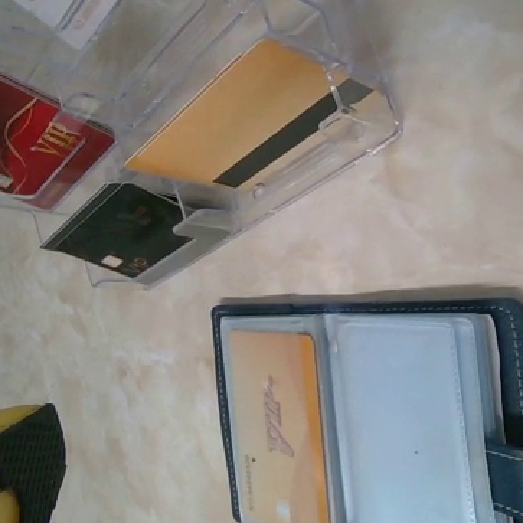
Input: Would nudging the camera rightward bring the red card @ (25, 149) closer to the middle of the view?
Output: no
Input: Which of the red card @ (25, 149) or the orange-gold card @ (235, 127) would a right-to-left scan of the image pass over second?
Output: the red card
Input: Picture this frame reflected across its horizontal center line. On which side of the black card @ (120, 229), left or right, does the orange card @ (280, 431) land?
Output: right
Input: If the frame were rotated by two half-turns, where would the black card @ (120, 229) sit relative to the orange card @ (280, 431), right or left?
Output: left
